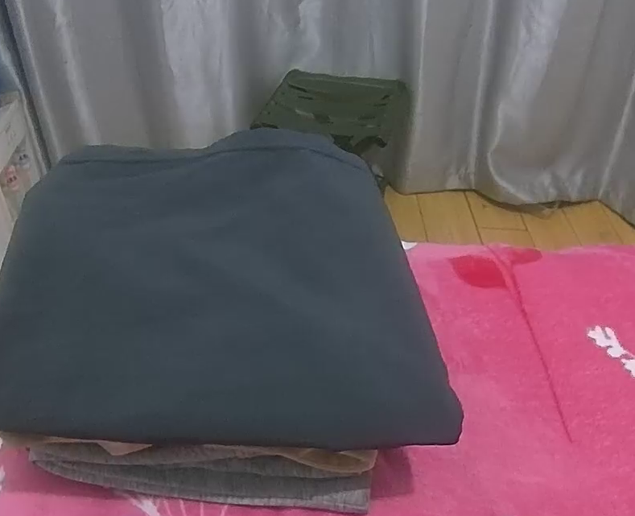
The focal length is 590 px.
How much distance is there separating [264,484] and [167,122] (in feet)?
3.73

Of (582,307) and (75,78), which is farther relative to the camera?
(75,78)

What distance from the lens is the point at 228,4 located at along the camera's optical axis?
118.5 cm

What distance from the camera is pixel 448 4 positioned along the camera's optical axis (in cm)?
116.4

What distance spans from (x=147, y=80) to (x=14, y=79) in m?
0.31

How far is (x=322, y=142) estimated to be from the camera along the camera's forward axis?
1.489ft

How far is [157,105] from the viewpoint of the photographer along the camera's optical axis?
1330 millimetres

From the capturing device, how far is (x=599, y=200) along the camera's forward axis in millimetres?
1477

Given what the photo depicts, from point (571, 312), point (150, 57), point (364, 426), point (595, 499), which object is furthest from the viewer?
point (150, 57)

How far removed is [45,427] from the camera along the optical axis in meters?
0.30

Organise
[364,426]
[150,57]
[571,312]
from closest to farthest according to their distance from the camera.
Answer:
[364,426] < [571,312] < [150,57]

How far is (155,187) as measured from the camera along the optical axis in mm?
412

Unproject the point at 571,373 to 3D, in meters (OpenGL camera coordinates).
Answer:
(0.200, -0.085, -0.437)

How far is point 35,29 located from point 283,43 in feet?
1.79

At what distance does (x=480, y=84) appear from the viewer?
1.28 m

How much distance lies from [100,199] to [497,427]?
1.052ft

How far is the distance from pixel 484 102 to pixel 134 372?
1197 mm

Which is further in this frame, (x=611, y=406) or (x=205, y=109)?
(x=205, y=109)

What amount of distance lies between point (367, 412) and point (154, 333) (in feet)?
0.41

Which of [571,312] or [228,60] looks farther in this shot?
[228,60]

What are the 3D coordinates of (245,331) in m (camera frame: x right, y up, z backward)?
(-0.040, -0.040, -0.331)

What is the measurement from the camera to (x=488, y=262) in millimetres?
524

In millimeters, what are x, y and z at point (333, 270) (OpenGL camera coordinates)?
(10, -8, -368)
